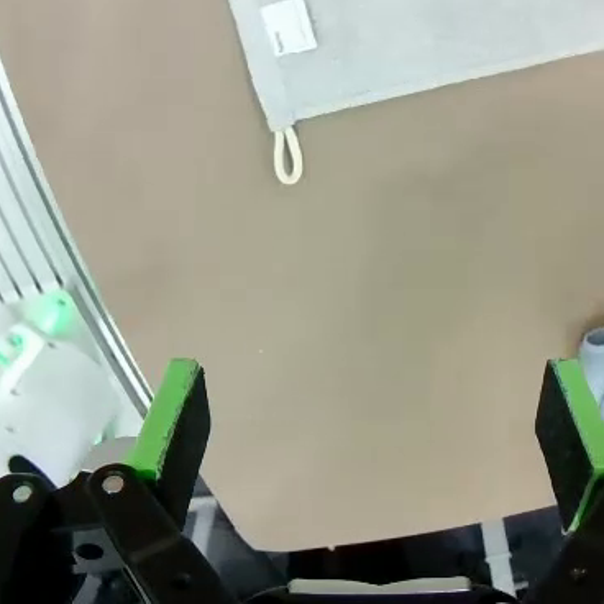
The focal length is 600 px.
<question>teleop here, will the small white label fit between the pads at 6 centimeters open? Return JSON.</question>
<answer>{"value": true}</answer>
